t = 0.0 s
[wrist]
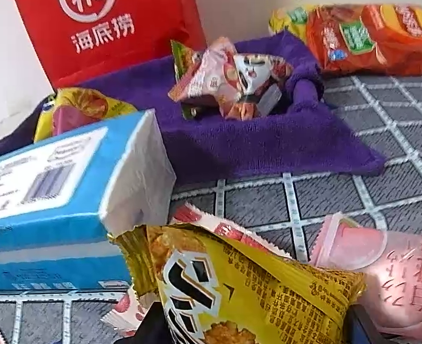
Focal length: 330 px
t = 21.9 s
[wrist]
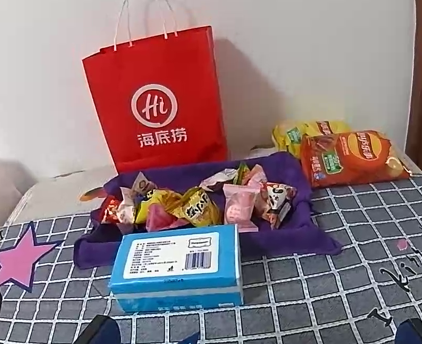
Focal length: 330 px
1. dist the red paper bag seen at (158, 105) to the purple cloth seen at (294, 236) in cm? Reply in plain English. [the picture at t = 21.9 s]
The purple cloth seen at (294, 236) lies at a distance from the red paper bag seen at (158, 105) of about 33.3cm.
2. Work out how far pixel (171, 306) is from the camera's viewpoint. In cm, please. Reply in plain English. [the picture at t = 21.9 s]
In camera coordinates, pixel (171, 306) has a depth of 36.1cm.
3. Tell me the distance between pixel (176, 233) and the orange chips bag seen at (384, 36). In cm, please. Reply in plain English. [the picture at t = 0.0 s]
The estimated distance from the orange chips bag seen at (384, 36) to pixel (176, 233) is 31.0cm.
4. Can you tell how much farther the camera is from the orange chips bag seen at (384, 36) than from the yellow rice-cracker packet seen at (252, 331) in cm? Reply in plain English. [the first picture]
Measured from the camera, the orange chips bag seen at (384, 36) sits behind the yellow rice-cracker packet seen at (252, 331) by 19.8cm.
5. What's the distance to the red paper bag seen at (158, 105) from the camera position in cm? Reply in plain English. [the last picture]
Along the camera's viewing axis, the red paper bag seen at (158, 105) is 57.0cm out.
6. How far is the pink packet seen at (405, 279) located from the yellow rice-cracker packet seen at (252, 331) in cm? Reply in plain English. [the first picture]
The pink packet seen at (405, 279) and the yellow rice-cracker packet seen at (252, 331) are 6.4cm apart.
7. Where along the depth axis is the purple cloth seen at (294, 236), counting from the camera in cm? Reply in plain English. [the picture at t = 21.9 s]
The distance between the camera and the purple cloth seen at (294, 236) comes out to 40.7cm.
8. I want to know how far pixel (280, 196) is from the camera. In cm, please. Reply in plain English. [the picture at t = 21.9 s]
The camera sees pixel (280, 196) at a depth of 45.8cm.
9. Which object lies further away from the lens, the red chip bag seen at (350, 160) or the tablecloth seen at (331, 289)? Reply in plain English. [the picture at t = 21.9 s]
Comparing how far the red chip bag seen at (350, 160) and the tablecloth seen at (331, 289) are from the camera, the farther is the red chip bag.
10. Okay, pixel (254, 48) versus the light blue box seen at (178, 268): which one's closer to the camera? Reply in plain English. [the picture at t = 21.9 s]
Looking at pixel (254, 48) and the light blue box seen at (178, 268), what sits nearer the lens is the light blue box seen at (178, 268).
